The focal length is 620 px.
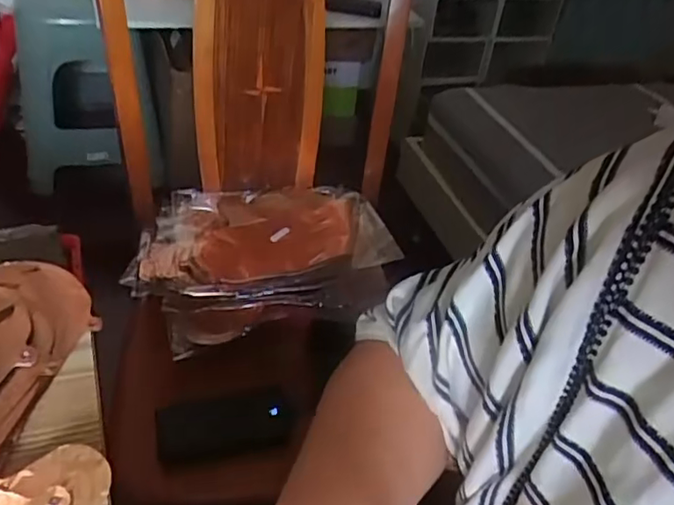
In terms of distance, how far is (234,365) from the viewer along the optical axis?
2.690 feet

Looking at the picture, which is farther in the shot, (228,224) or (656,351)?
(228,224)

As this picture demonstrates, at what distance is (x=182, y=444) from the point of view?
2.522 ft

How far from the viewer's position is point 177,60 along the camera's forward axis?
1985mm

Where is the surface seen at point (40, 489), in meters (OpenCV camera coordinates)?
(-0.157, 0.126, 0.329)

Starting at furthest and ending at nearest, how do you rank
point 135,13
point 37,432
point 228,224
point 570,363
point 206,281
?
point 135,13 → point 228,224 → point 206,281 → point 37,432 → point 570,363

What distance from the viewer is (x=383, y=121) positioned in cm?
103.5

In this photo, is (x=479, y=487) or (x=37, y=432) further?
(x=37, y=432)

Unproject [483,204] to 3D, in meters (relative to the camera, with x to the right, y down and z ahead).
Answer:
(0.484, -0.158, 2.054)

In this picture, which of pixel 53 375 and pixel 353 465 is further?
pixel 53 375

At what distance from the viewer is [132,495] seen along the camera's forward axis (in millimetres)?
709

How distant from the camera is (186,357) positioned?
2.724ft

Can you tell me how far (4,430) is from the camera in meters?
0.369

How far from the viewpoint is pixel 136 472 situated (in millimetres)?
729

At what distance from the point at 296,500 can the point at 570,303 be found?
0.153m

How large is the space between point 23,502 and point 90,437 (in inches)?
2.18

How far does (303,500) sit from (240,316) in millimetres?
543

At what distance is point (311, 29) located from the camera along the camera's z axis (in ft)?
3.275

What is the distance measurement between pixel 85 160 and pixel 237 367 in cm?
139.1

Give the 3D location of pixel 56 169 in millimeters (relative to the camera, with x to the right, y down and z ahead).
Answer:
(-887, -262, 1961)

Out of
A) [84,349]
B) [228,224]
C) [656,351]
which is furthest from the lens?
[228,224]

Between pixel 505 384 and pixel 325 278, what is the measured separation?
0.567 m

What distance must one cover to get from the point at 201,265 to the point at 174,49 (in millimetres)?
1300
